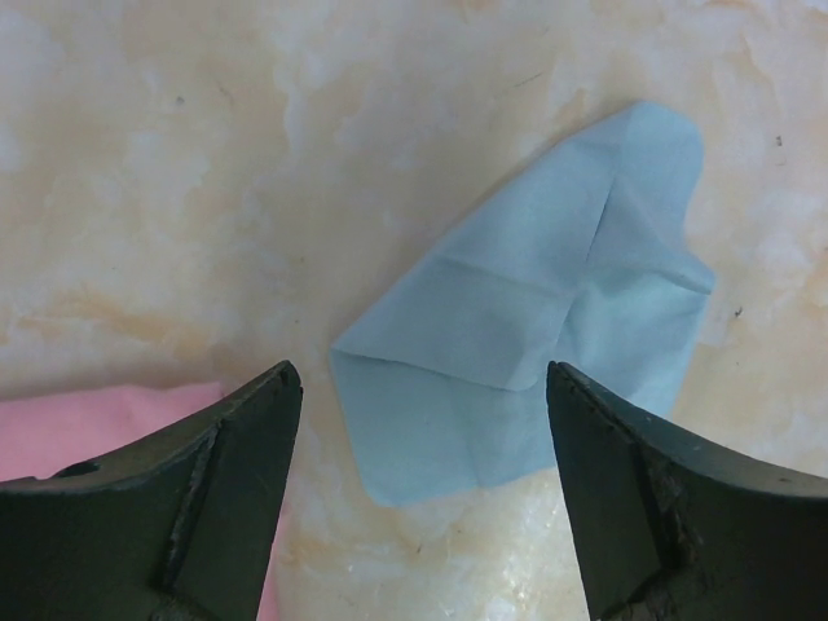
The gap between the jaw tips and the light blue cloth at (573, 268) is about 0.065 m.
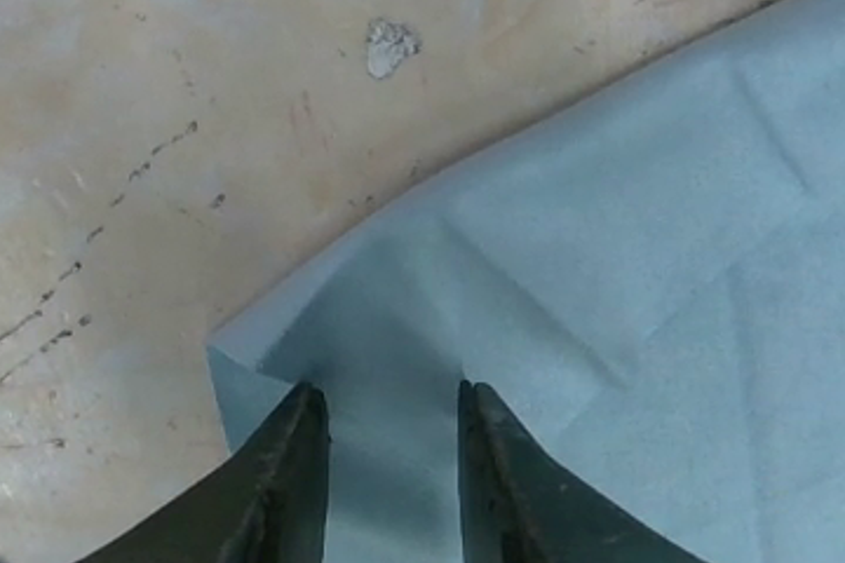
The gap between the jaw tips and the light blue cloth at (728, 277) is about 0.060 m.
